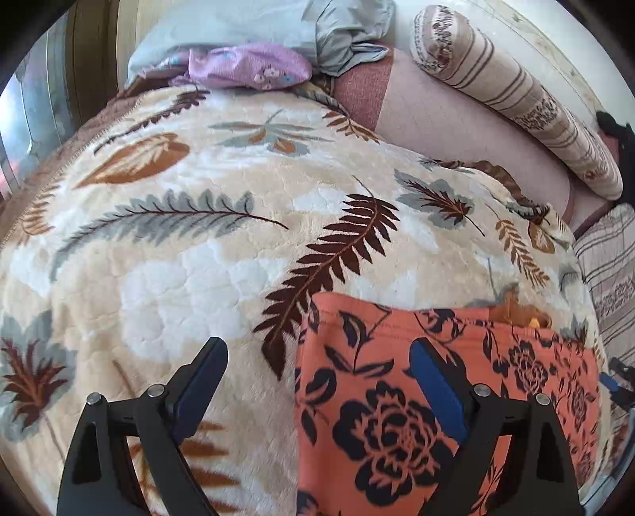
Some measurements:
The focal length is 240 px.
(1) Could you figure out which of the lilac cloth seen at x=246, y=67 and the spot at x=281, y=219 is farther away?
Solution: The lilac cloth seen at x=246, y=67.
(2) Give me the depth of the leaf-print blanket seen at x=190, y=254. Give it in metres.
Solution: 0.169m.
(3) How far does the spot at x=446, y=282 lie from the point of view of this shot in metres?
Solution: 0.215m.
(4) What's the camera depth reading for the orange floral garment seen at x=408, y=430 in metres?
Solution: 0.113m.
